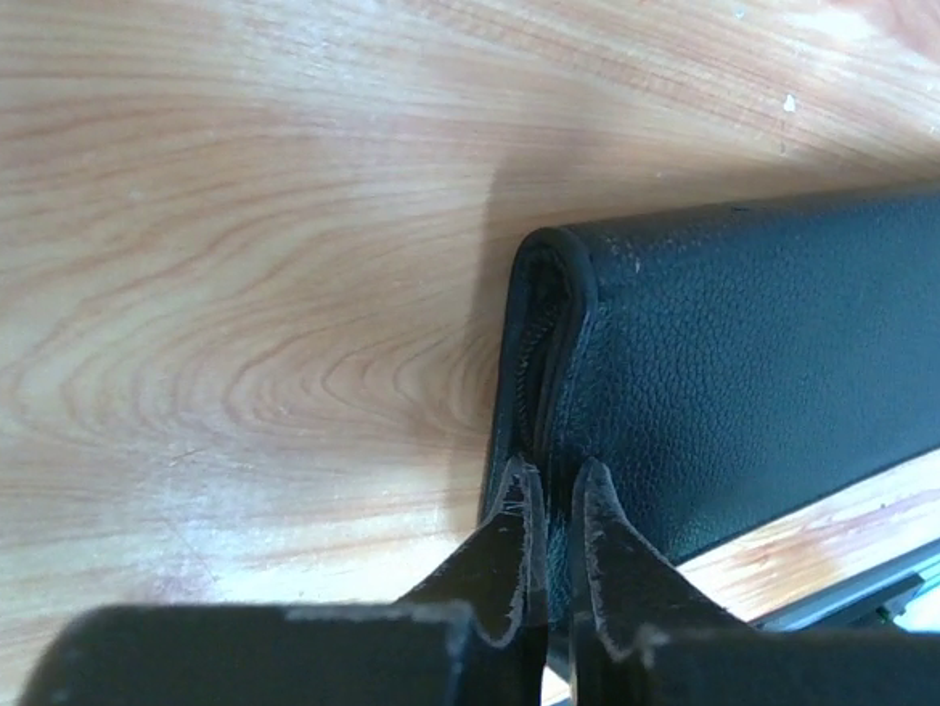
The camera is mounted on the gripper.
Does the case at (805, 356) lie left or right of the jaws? Right.
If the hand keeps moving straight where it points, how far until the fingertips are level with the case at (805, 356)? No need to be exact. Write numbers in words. Two inches.
